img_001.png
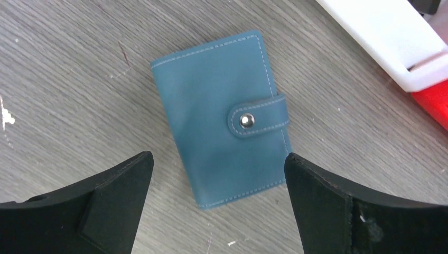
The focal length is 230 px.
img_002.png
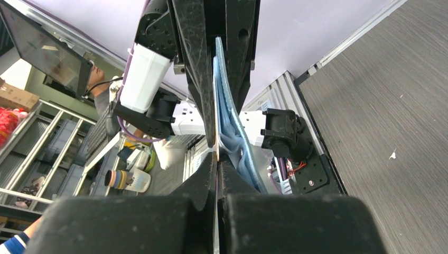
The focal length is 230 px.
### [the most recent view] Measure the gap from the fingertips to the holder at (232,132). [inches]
0.8 in

